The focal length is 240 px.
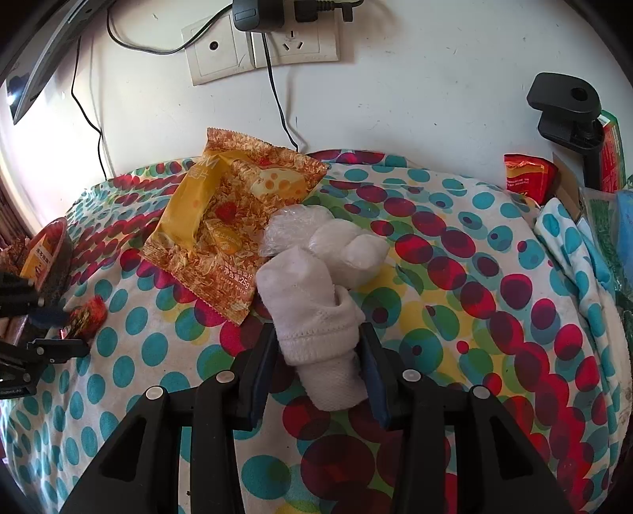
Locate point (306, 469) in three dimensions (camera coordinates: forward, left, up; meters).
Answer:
(0.084, 0.004, -0.092)

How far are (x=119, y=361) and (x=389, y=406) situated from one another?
175 mm

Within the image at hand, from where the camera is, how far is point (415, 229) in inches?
6.96

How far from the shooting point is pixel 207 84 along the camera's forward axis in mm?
199

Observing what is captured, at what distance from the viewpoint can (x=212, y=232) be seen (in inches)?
5.64

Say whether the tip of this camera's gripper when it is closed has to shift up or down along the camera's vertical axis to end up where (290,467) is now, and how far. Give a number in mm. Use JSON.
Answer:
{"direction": "down", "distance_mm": 56}

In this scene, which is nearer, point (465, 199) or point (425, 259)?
point (425, 259)

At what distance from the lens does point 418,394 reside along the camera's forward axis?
6.6cm

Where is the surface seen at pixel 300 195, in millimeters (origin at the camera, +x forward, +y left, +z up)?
(157, 10, 49)

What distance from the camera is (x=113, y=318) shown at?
145 mm

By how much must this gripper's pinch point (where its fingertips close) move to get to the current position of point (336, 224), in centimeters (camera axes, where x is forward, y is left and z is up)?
(0.5, -1.0, 6.1)

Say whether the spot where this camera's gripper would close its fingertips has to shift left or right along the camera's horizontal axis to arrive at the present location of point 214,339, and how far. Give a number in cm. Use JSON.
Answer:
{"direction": "left", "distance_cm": 6.2}

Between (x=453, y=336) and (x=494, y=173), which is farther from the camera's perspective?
(x=494, y=173)

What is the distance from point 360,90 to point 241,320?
0.230 meters

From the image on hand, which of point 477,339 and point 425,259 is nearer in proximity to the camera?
point 477,339

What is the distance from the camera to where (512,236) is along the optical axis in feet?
0.483

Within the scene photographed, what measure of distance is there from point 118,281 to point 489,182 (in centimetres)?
40.7

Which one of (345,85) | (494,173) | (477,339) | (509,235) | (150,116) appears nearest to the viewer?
(477,339)

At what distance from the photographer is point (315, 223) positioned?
136 millimetres

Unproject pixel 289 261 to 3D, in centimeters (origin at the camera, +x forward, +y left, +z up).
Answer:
(10.9, 1.2, 0.3)

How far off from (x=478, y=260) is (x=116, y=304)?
293 mm

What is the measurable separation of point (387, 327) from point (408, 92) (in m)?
0.216

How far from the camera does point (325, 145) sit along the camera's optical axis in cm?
24.7

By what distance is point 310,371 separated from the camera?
9.4cm

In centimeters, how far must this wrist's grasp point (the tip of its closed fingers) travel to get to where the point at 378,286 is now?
4.4

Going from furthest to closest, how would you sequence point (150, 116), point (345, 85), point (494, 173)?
point (150, 116), point (494, 173), point (345, 85)

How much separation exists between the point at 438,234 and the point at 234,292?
0.506ft
